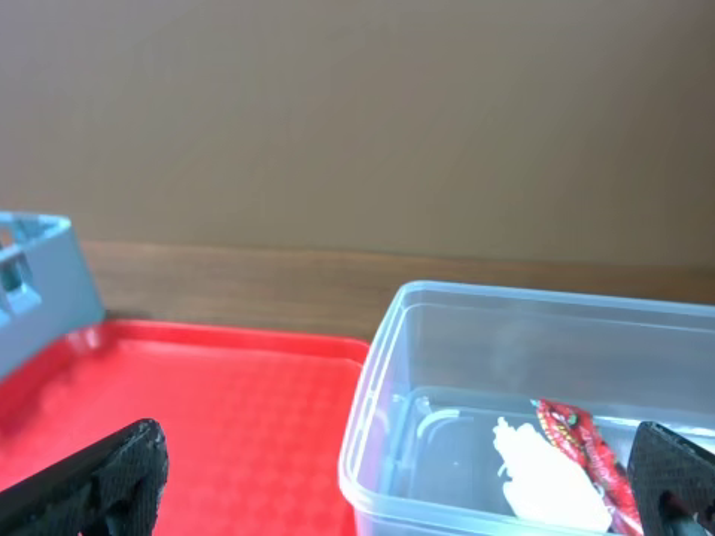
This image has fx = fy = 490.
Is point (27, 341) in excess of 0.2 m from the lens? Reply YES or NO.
YES
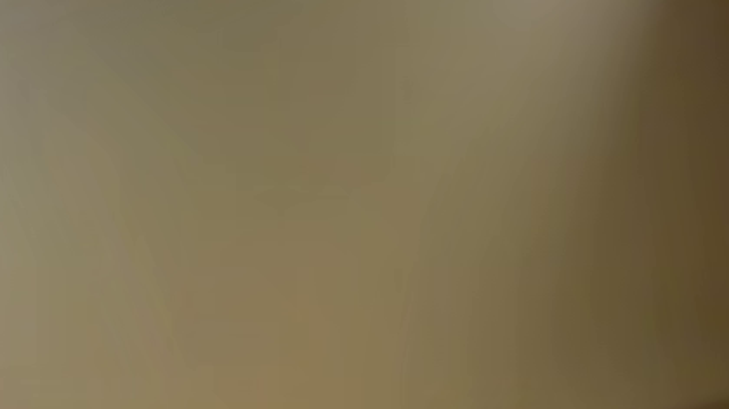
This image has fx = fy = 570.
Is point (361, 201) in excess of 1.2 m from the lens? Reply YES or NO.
NO
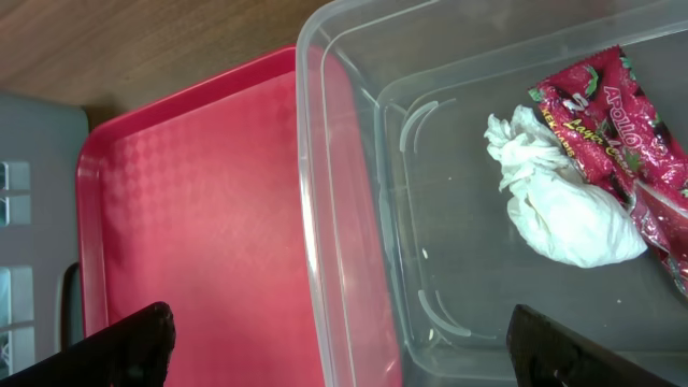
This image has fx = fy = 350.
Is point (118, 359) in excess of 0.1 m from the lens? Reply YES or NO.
NO
